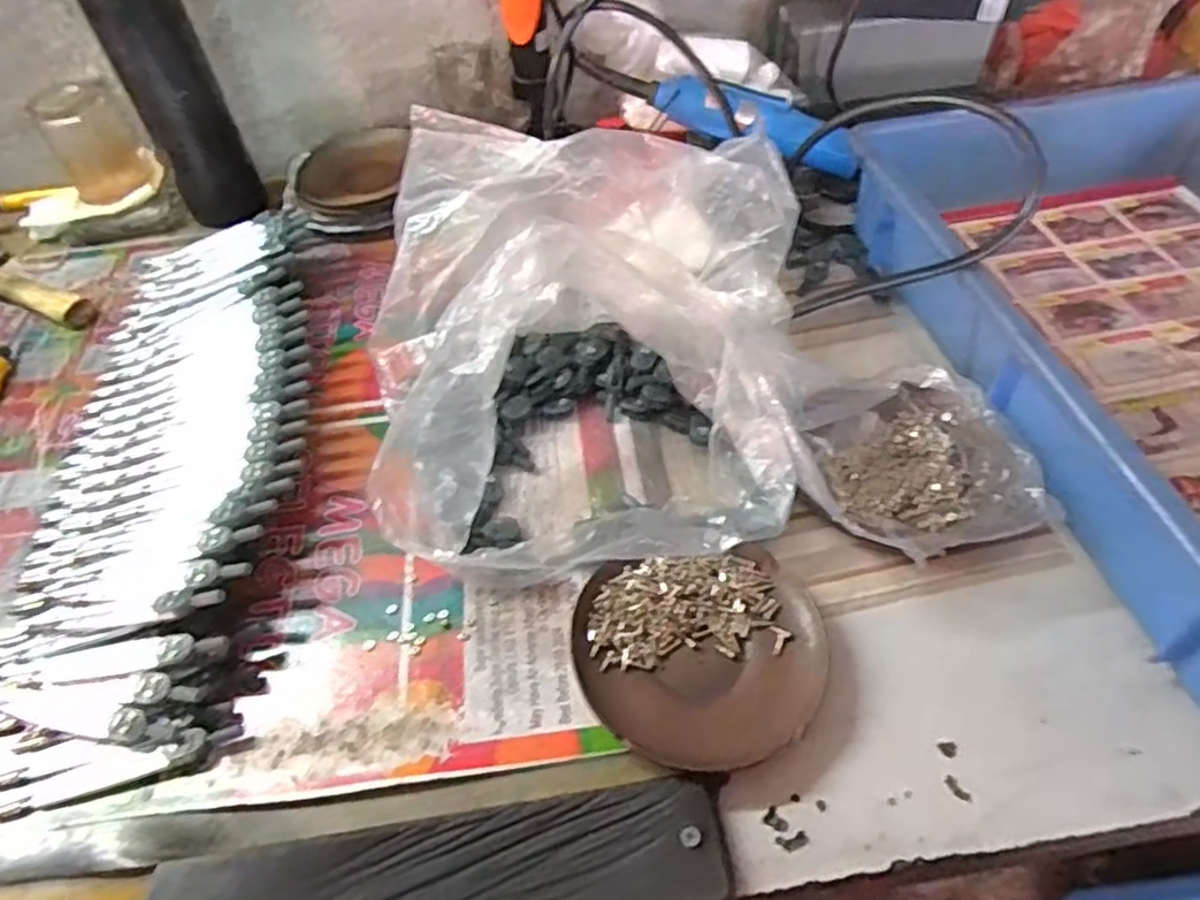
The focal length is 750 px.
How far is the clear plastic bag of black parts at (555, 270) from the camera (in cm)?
43.2
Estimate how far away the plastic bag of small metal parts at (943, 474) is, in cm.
39.4
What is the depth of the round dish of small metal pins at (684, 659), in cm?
34.6
